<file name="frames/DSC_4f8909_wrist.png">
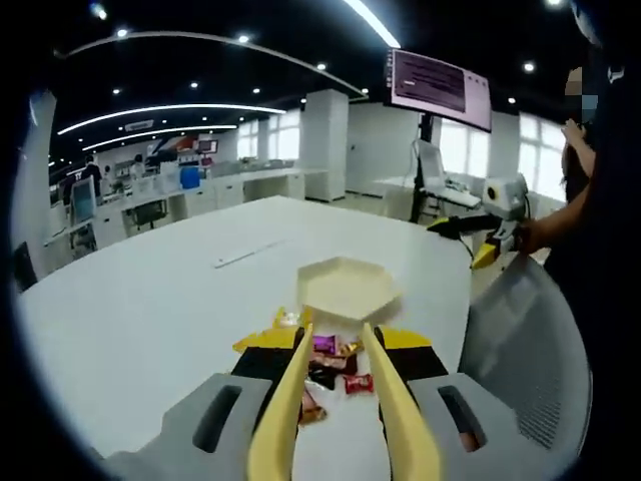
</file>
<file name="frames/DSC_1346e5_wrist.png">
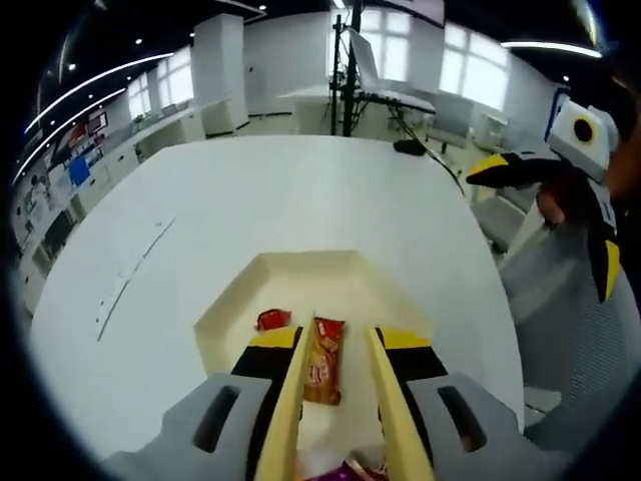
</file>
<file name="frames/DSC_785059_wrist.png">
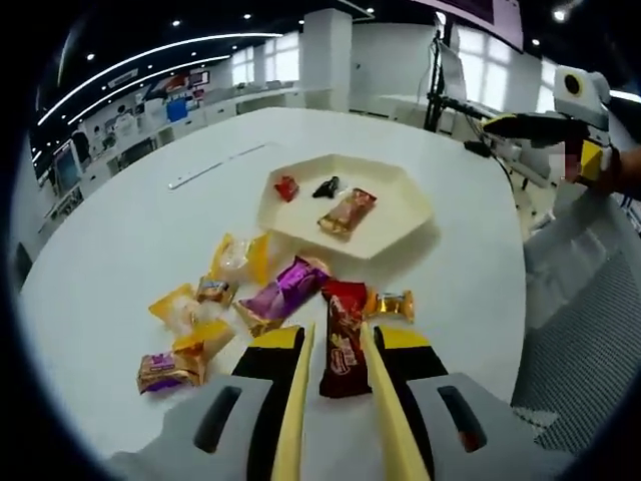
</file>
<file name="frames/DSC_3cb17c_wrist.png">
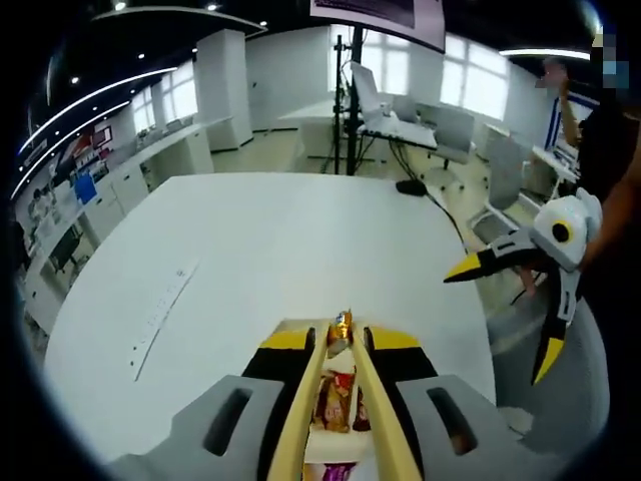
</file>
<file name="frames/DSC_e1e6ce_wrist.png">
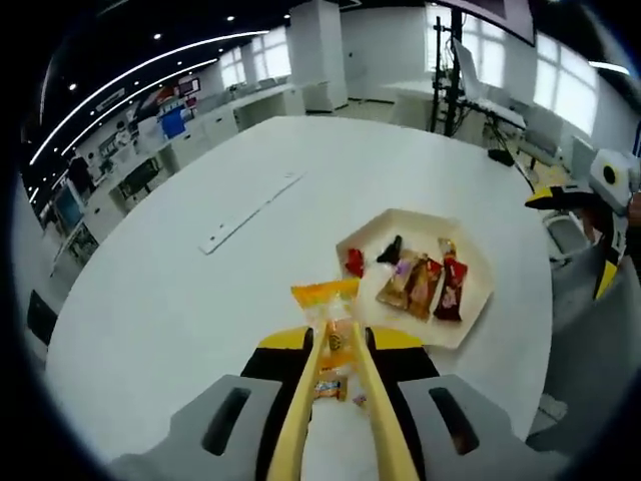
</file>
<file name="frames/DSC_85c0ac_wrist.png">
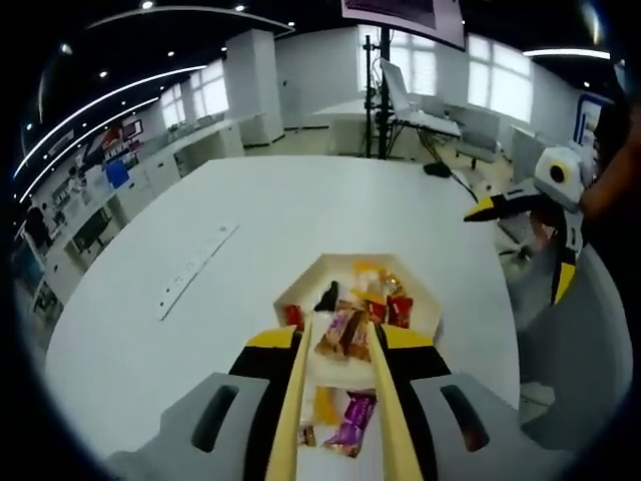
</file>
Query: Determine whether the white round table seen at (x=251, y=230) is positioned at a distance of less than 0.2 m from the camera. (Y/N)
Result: N
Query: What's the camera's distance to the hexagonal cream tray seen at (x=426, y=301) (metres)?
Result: I'd estimate 0.265 m.
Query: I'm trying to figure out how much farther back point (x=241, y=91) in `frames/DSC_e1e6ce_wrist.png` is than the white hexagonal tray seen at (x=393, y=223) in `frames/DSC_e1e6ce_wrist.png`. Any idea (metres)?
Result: Something like 3.228 m.
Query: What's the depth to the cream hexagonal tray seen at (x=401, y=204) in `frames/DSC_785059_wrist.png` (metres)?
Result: Roughly 0.272 m.
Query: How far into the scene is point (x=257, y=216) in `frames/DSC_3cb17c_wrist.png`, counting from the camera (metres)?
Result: Around 0.515 m.
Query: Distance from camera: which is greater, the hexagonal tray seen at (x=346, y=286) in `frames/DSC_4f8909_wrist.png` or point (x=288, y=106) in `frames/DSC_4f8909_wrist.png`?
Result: Point (x=288, y=106) in `frames/DSC_4f8909_wrist.png` lies farther out.
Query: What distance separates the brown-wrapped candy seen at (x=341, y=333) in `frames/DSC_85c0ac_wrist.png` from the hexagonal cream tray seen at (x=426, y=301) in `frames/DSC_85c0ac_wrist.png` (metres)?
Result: roughly 0.125 m
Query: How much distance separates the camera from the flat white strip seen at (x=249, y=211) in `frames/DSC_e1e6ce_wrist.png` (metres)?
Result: I'd estimate 0.410 m.
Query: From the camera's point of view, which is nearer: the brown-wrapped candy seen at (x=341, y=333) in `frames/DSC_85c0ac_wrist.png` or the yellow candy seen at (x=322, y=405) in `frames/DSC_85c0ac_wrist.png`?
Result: the yellow candy
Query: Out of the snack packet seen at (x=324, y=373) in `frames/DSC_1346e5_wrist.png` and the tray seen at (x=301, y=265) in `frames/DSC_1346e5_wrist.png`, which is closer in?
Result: the snack packet
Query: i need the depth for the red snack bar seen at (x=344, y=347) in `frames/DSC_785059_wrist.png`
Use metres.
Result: Estimated at 0.131 m.
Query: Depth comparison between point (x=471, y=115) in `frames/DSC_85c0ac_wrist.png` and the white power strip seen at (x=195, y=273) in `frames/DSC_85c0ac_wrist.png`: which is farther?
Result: Looks like point (x=471, y=115) in `frames/DSC_85c0ac_wrist.png`.
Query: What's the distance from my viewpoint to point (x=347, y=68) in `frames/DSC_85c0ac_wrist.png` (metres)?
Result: I'd estimate 3.224 m.
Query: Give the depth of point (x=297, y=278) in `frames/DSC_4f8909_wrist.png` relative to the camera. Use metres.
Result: Estimated at 0.428 m.
